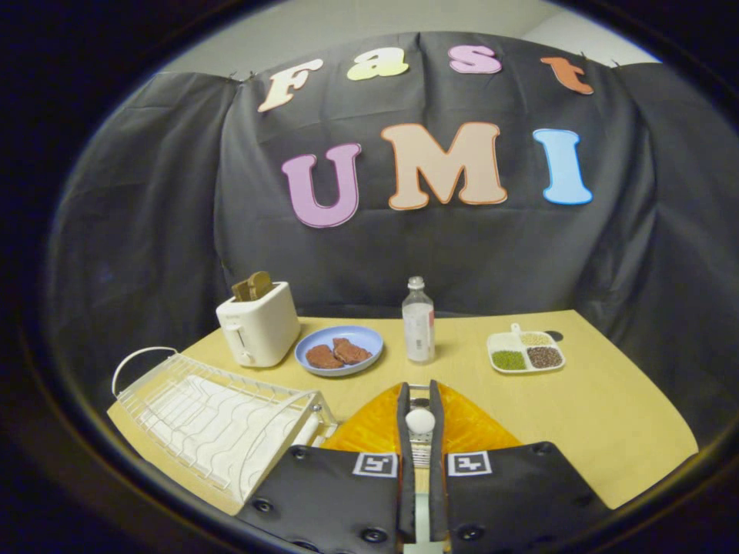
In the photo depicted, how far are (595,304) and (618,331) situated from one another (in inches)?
7.98

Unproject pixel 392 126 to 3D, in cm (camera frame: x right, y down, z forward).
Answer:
(4.2, -54.5, 66.2)

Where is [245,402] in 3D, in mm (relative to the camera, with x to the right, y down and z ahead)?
(-268, 278, 403)

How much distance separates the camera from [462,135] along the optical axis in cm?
60.9

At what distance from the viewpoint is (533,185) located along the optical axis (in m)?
0.581

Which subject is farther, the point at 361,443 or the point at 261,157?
the point at 261,157

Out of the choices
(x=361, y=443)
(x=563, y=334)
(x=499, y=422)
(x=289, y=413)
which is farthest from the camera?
(x=563, y=334)

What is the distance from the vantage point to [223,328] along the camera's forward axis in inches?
19.49

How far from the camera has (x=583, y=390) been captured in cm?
25.9

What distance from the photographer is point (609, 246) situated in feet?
1.732

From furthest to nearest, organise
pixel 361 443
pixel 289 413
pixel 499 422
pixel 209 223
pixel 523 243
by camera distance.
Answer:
pixel 209 223 > pixel 523 243 > pixel 289 413 > pixel 499 422 > pixel 361 443

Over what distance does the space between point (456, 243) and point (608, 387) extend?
0.588 metres

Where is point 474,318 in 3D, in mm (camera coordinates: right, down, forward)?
(275, 126, 617)

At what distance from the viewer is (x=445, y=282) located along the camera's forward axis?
0.743 metres

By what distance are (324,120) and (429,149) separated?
40.2cm

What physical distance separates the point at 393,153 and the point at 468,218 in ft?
1.063

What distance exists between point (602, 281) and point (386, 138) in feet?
2.889

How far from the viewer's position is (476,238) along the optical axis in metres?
0.679

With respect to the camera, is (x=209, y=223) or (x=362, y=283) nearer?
(x=362, y=283)

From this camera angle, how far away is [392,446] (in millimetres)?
75

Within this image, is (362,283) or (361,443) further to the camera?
(362,283)

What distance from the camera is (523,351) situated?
410 millimetres

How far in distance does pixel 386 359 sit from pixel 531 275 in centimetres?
51.7
